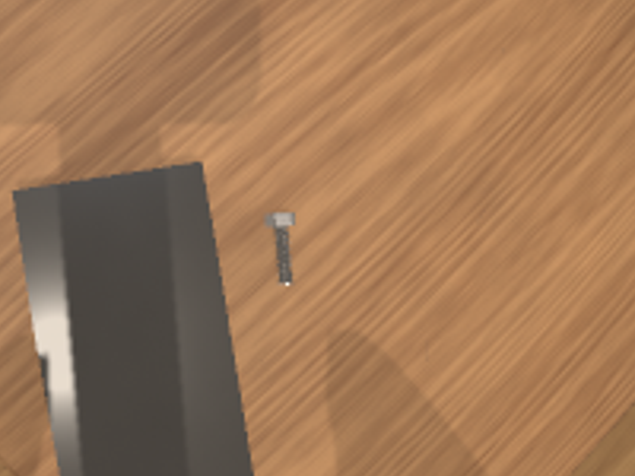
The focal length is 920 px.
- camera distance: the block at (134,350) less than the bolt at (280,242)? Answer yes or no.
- Yes.
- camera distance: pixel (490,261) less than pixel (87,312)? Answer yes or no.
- No.
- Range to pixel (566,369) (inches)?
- Pixel (566,369) sits about 13.8 inches away.
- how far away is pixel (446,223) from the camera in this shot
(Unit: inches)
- Estimated at 13.4 inches.
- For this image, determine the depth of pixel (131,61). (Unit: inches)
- Close to 12.3 inches.
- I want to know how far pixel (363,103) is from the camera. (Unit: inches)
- Pixel (363,103) sits about 13.1 inches away.
